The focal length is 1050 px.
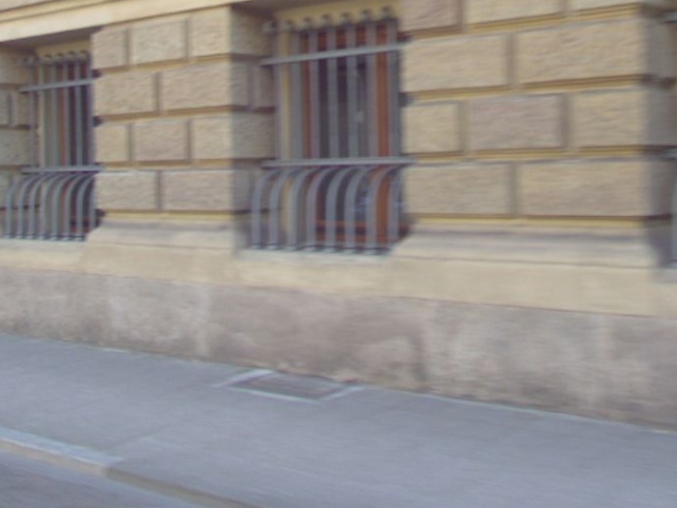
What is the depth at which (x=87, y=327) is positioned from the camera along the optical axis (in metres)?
8.89

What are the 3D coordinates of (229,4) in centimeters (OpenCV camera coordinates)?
(-82, -183, 779)

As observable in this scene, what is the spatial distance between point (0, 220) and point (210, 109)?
3.18m

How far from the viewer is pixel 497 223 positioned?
6.51m

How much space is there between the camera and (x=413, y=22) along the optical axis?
7597 millimetres

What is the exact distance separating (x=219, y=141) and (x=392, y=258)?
1.72 m

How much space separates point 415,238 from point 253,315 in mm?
1483

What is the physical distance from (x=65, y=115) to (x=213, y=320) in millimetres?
2948

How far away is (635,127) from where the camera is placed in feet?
19.2

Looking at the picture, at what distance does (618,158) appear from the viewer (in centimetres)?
598

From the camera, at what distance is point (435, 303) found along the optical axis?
21.9ft

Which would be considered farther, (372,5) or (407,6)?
(372,5)

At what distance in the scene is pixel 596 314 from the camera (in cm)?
602

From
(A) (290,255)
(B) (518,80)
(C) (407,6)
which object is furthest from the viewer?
(A) (290,255)

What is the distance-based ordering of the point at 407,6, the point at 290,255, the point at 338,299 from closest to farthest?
the point at 407,6
the point at 338,299
the point at 290,255

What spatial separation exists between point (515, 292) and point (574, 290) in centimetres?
39

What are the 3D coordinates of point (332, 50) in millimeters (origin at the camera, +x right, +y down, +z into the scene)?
(-43, -1452, 7604)

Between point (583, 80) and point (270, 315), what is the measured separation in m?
2.84

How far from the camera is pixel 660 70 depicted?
5.89m

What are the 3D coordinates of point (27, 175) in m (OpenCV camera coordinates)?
(-3.06, -0.76, 10.25)

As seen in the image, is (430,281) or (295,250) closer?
(430,281)

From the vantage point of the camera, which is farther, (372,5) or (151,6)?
(151,6)

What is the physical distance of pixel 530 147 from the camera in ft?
20.6
